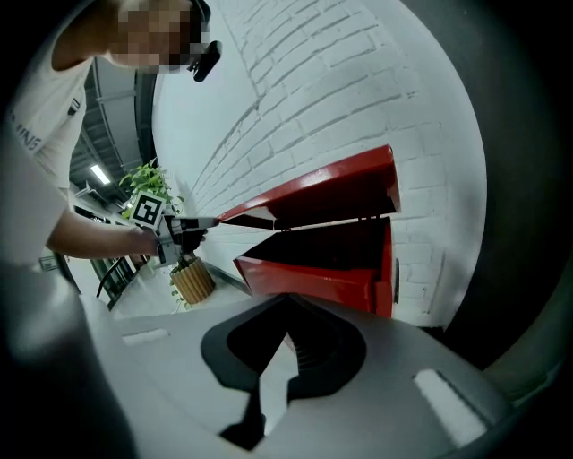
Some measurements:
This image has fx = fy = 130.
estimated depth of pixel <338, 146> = 27.2 centimeters
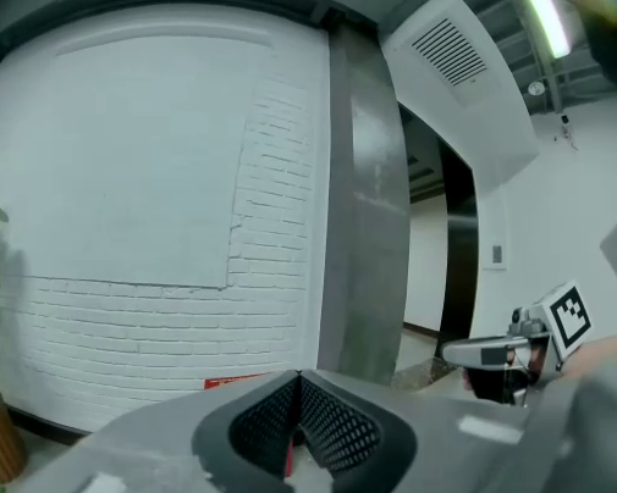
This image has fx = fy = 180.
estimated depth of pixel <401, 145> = 94.3 centimeters
